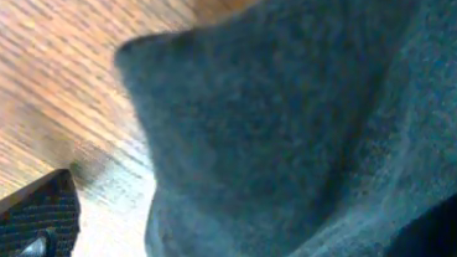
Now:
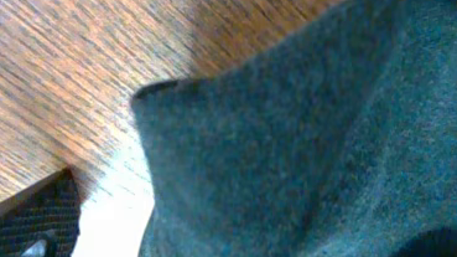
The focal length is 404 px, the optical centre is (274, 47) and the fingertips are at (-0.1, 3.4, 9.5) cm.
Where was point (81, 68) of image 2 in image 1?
[77, 31]
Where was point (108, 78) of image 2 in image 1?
[106, 41]
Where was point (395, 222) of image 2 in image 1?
[418, 192]
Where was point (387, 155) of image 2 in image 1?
[409, 121]
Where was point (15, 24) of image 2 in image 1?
out of view
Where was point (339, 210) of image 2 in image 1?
[360, 180]
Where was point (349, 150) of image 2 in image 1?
[371, 115]
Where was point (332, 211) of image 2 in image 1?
[352, 182]
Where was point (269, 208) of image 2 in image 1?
[281, 179]
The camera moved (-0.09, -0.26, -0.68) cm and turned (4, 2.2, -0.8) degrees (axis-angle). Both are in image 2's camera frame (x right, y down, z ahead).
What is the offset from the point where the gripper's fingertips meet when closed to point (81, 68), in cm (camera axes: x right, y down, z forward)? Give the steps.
Same point in image 1: (77, 31)
Lens distortion: small
Corrected for the turn = (77, 31) rotated by (-4, -2.2, 0.8) degrees = (58, 56)
Disparity in x = 58 - 81 = -23 px
Pixels from centre = 58 - 274 = -216 px
Depth = (focal length * move right - pixels from centre * move ahead) / disparity = (404 * (-0.09) - (-216) * (-0.68)) / (-23) = (-36.36 - 146.88) / (-23) = -183.24 / (-23) = 8.0 cm
Right of the camera = (x - centre x) * depth / focal length = (81 - 274) * 8.0 / 404 = -3.8 cm
Down from the camera = (y - centre y) * depth / focal length = (68 - 47) * 8.0 / 404 = 0.4 cm
Offset = (right, down, depth) - fingertips = (-3.8, 0.4, 8.0) - (-0.1, 3.4, 9.5) = (-3.7, -3.0, -1.5) cm
Would closing now pinch that exact spot? no
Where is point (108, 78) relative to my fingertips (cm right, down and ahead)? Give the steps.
Same point in image 1: (106, 41)
Lens distortion: small
Corrected for the turn = (106, 41) rotated by (-4, -2.2, 0.8) degrees = (87, 67)
Disparity in x = 87 - 108 = -21 px
Pixels from centre = 87 - 274 = -187 px
Depth = (focal length * move right - pixels from centre * move ahead) / disparity = (404 * (-0.09) - (-187) * (-0.68)) / (-21) = (-36.36 - 127.16) / (-21) = -163.52 / (-21) = 7.8 cm
Right of the camera = (x - centre x) * depth / focal length = (108 - 274) * 7.8 / 404 = -3.2 cm
Down from the camera = (y - centre y) * depth / focal length = (78 - 47) * 7.8 / 404 = 0.6 cm
Offset = (right, down, depth) - fingertips = (-3.2, 0.6, 7.8) - (-0.1, 3.4, 9.5) = (-3.1, -2.8, -1.7) cm
Would closing now pinch that exact spot? no
